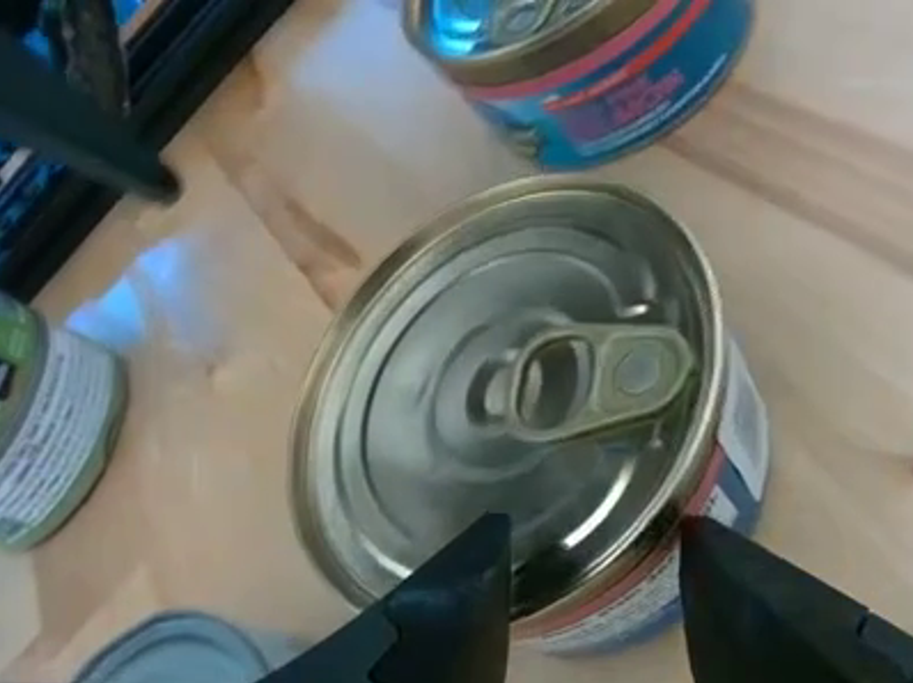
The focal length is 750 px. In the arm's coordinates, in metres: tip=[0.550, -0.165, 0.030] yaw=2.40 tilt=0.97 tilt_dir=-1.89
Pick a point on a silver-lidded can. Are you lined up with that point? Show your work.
Silver-lidded can: at (533, 393)
Where the gripper would land if it went straight down: (600, 549)
Offset right in the image: about -0.006 m
Offset up in the image: about 0.024 m
Image right, in the arm's axes = (cos(yaw), sin(yaw)) = (cos(2.40), sin(2.40)) = (-0.737, 0.675)
Image up, in the arm's axes = (-sin(yaw), cos(yaw)) = (-0.675, -0.737)
Move = offset right * image right + offset up * image up = -0.006 * (-0.737, 0.675) + 0.024 * (-0.675, -0.737) = (-0.012, -0.022) m
Goal = tip + move = (0.550, -0.165) + (-0.012, -0.022) = (0.538, -0.187) m
Length of the move = sqrt((-0.012)^2 + (-0.022)^2) = 0.025 m
Lined up (within 0.02 m)? 0.025 >= 0.02, so no
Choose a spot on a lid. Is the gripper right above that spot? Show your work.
Lid: at (496, 42)
Where the gripper would land if it went straight down: (600, 549)
Offset right in the image: about -0.015 m
Offset up in the image: about 0.117 m
Image right, in the arm's axes = (cos(yaw), sin(yaw)) = (cos(2.40), sin(2.40)) = (-0.737, 0.675)
Image up, in the arm's axes = (-sin(yaw), cos(yaw)) = (-0.675, -0.737)
Move = offset right * image right + offset up * image up = -0.015 * (-0.737, 0.675) + 0.117 * (-0.675, -0.737) = (-0.068, -0.096) m
Goal = tip + move = (0.550, -0.165) + (-0.068, -0.096) = (0.482, -0.261) m
Length of the move = sqrt((-0.068)^2 + (-0.096)^2) = 0.118 m
Lined up (within 0.02 m)? 0.118 >= 0.02, so no
